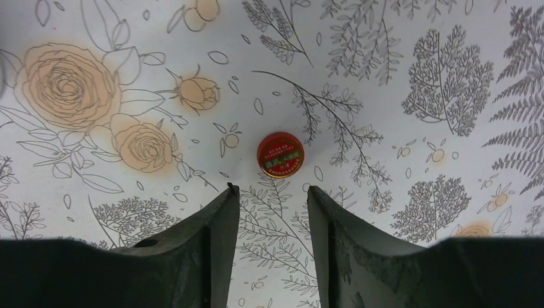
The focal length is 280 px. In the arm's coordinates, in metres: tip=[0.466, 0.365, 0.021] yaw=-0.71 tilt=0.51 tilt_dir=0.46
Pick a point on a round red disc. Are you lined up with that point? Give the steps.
Round red disc: pixel (280, 152)
Spot straight below the gripper: (267, 178)
Offset right in the image ~ 0.006 m
Offset up in the image ~ 0.019 m
Image right, in the arm's axes = (cos(yaw), sin(yaw)) = (cos(-0.71), sin(-0.71)) = (0.758, -0.652)
Image up, in the arm's axes = (-sin(yaw), cos(yaw)) = (0.652, 0.758)
Move = offset right * image right + offset up * image up = 0.006 * (0.758, -0.652) + 0.019 * (0.652, 0.758) = (0.017, 0.010) m
Goal = tip + move = (0.466, 0.365) + (0.017, 0.010) = (0.483, 0.375) m
Distance to move = sqrt(0.017**2 + 0.010**2) = 0.01972 m
Lined up (within 0.02 m)? 0.01972 < 0.02, so yes
